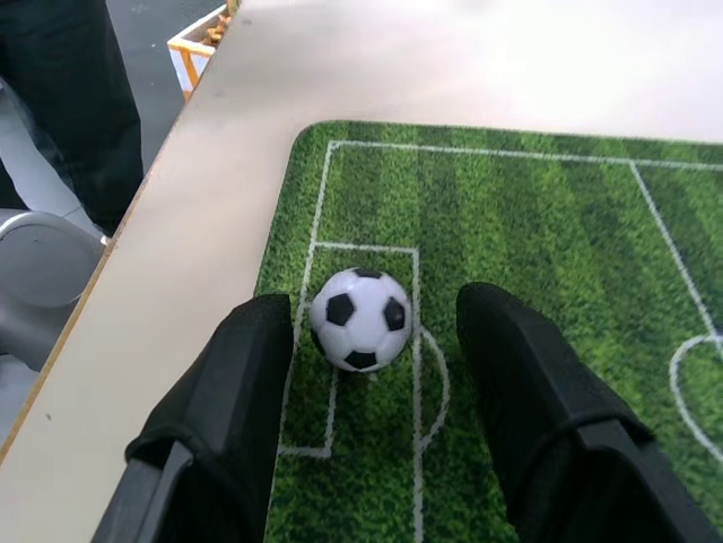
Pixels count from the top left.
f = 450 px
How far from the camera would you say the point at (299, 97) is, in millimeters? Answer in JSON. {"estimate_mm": 179}
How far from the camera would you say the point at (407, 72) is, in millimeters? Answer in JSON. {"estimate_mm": 191}
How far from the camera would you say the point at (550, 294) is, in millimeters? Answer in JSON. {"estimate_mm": 117}
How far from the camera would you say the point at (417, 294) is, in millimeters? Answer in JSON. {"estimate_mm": 117}
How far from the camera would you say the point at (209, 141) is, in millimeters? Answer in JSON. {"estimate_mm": 162}
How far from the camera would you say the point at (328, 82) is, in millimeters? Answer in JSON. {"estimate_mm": 186}
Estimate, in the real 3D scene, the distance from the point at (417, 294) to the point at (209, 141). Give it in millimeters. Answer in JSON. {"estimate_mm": 98}
